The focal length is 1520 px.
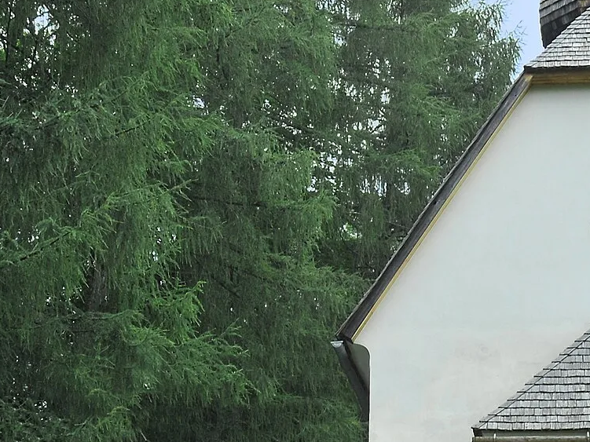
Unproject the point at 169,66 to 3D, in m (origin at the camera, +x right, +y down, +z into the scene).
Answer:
(-1.59, -1.98, 19.97)

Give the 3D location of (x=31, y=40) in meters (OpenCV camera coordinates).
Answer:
(-3.14, -2.16, 18.90)

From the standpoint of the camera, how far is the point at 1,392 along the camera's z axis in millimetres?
18769

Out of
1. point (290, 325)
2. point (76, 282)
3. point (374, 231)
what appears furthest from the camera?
point (374, 231)

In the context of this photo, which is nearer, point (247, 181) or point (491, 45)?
point (247, 181)

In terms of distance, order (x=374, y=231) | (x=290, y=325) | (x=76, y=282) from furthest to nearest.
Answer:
(x=374, y=231)
(x=290, y=325)
(x=76, y=282)

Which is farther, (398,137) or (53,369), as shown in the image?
(398,137)

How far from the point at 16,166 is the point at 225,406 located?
23.7 ft

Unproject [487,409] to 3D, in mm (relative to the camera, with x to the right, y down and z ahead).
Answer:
(2160, 2120, 16901)

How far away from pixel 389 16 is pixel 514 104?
11.4 m

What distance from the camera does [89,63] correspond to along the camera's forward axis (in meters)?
18.7

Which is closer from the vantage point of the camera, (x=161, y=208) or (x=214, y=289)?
(x=161, y=208)

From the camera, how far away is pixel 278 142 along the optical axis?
79.6ft

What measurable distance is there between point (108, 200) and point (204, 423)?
6.78 m

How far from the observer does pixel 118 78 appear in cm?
1868

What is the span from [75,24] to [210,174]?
5.17 m

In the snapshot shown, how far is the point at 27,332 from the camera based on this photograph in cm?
1797

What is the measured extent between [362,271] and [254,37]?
544 centimetres

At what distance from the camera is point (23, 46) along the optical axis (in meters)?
18.9

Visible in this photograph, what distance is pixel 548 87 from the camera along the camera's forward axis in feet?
58.6

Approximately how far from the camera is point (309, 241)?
23.6 m

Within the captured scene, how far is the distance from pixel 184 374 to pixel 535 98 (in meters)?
6.02

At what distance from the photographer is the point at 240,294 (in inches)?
936
